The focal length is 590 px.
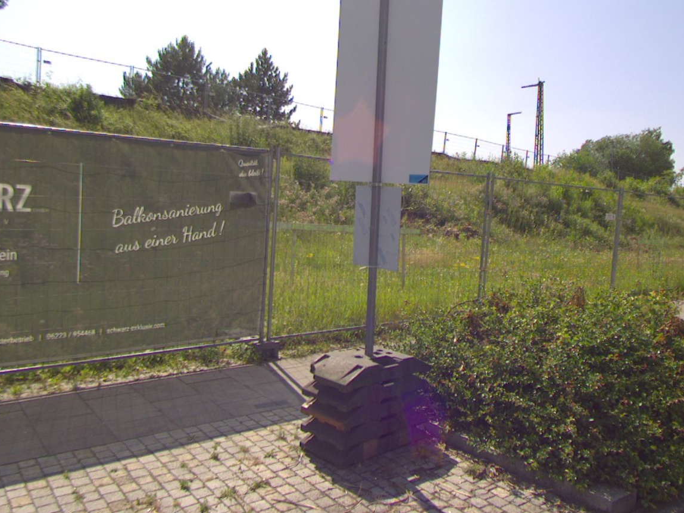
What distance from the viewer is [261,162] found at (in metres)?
5.57

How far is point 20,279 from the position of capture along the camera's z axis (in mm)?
4383

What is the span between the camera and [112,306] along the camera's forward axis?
16.0 ft

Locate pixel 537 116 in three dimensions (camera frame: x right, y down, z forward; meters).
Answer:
(22.31, -15.43, 66.74)

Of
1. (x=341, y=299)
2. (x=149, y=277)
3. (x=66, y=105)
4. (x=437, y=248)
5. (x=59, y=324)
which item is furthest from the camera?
(x=66, y=105)

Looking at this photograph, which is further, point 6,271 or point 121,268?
point 121,268

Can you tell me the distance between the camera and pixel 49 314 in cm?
461

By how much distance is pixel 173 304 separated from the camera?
519cm

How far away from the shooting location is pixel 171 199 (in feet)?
16.6

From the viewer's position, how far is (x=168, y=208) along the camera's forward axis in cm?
502

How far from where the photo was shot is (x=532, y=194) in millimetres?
27814

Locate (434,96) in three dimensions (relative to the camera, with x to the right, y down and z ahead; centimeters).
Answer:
(54, -90, 341)

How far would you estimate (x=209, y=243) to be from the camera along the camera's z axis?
5.32 m

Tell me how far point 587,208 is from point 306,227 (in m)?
19.0

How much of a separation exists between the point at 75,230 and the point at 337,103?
2284 mm

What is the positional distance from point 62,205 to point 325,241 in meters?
10.8

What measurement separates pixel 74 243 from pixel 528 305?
3.58 meters

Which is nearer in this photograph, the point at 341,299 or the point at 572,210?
the point at 341,299

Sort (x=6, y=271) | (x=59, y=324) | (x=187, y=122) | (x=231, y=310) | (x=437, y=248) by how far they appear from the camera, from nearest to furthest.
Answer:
(x=6, y=271), (x=59, y=324), (x=231, y=310), (x=437, y=248), (x=187, y=122)

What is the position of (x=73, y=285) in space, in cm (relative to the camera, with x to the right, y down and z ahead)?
(-208, 22, 461)

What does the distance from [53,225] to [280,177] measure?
206 cm

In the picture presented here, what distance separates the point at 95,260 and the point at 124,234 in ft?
0.97
